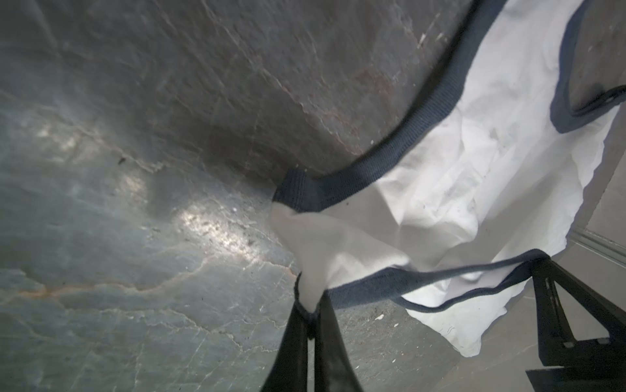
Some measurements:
Measured from the camera, the surface at <265, 309> is 15 cm away.
Along the camera's viewing axis, the surface at <177, 361> is 14 cm out.
The distance separating the surface at <247, 247> and the surface at <177, 361> is roughly 9 cm.
The direct distance between the surface at <265, 309> and the surface at <118, 309> works out to 8 cm.
The direct distance between the surface at <500, 18> and the surface at <437, 86> works out to 5 cm.
The depth at the surface at <118, 309> is 11 cm.
